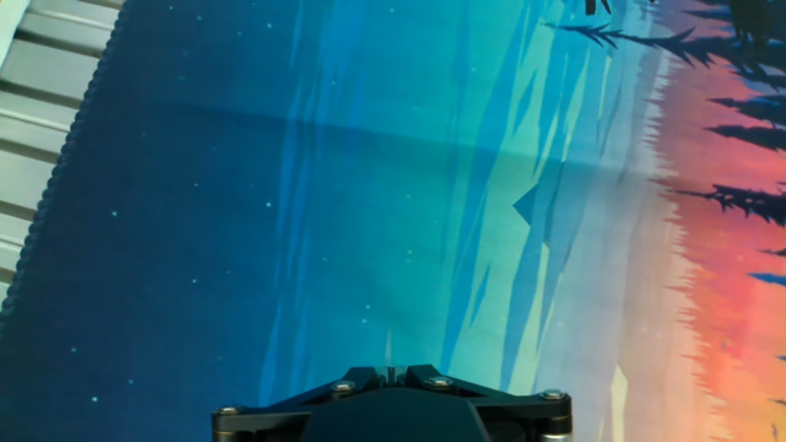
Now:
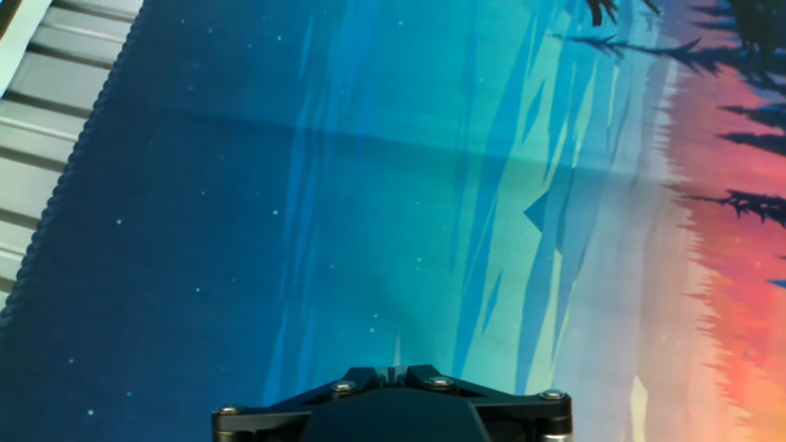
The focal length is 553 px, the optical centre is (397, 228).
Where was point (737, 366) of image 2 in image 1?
[714, 357]
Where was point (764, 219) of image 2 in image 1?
[748, 213]
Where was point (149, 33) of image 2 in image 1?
[137, 21]
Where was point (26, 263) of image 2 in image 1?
[24, 254]
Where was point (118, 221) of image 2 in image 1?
[113, 213]
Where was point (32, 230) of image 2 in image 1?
[29, 221]
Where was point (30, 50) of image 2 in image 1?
[17, 37]
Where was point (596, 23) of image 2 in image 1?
[589, 12]
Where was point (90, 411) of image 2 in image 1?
[94, 398]
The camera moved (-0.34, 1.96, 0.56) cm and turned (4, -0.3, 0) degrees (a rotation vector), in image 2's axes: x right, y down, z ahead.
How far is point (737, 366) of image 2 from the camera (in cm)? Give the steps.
Same point in image 1: (714, 357)
Lens distortion: small
Corrected for the turn = (714, 357) rotated by (-4, 0.3, 0) degrees = (724, 399)
Parallax in y = 399 − 366 = 33 px
Pixels from centre = 399 − 228 = 171 px
Depth = (focal length × move down − pixels from centre × move ahead) / parallax = (553 × 1.96 − 171 × 0.56) / 33 = (1083.88 − 95.76) / 33 = 988.12 / 33 = 29.9 cm
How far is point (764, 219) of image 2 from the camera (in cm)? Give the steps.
Same point in image 1: (748, 213)
Lens distortion: small
Corrected for the turn = (748, 213) rotated by (-4, 0.3, 0) degrees = (752, 252)
Parallax in y = 252 − 219 = 33 px
Pixels from centre = 252 − 228 = 24 px
Depth = (focal length × move down − pixels from centre × move ahead) / parallax = (553 × 1.96 − 24 × 0.56) / 33 = (1083.88 − 13.44) / 33 = 1070.44 / 33 = 32.4 cm
